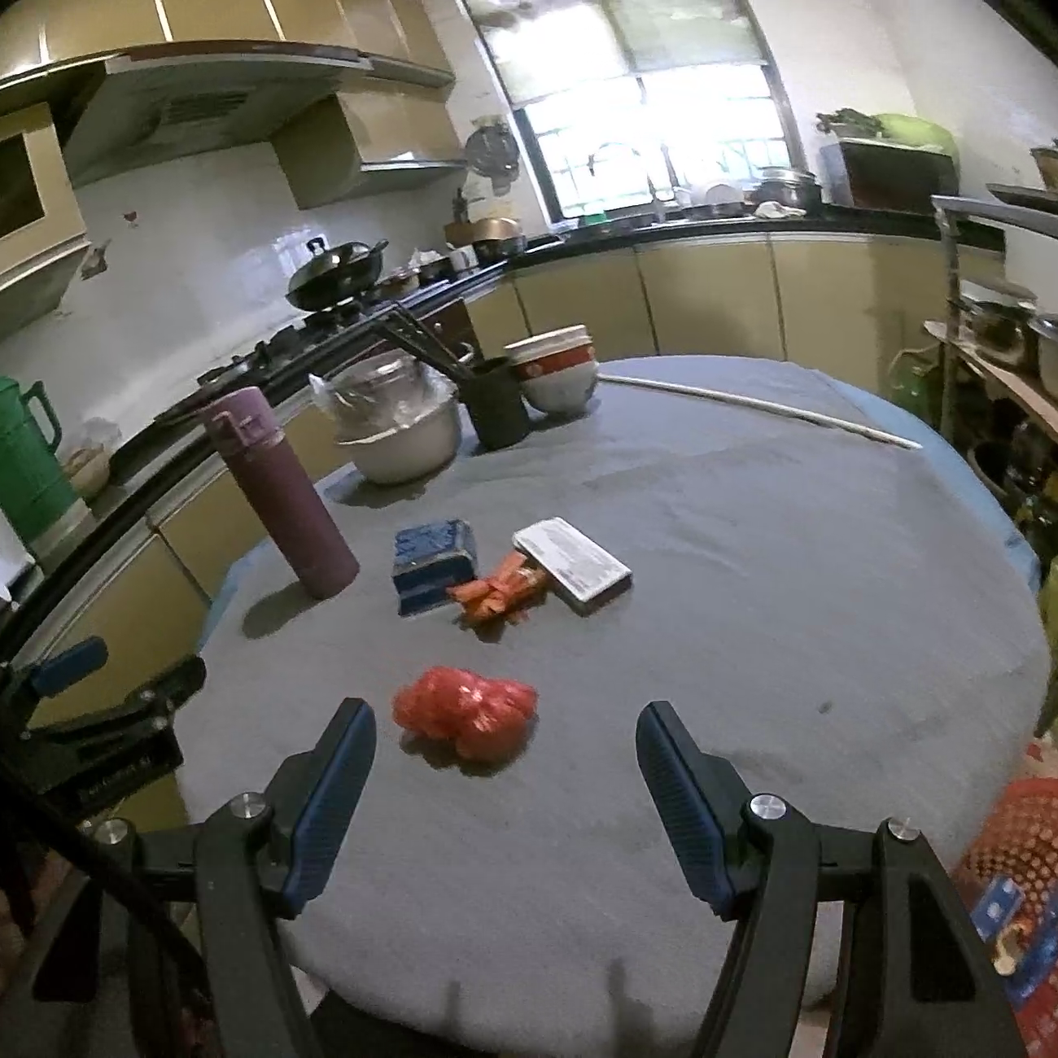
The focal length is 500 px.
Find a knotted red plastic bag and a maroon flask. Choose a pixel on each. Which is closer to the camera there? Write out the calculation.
Knotted red plastic bag: pixel (484, 714), depth: about 27.5 cm
Maroon flask: pixel (245, 431), depth: about 38.3 cm
Comparison: 27.5 < 38.3
Closer: knotted red plastic bag
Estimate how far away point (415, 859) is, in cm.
24.9
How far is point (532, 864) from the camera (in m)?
0.23
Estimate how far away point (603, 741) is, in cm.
27.5
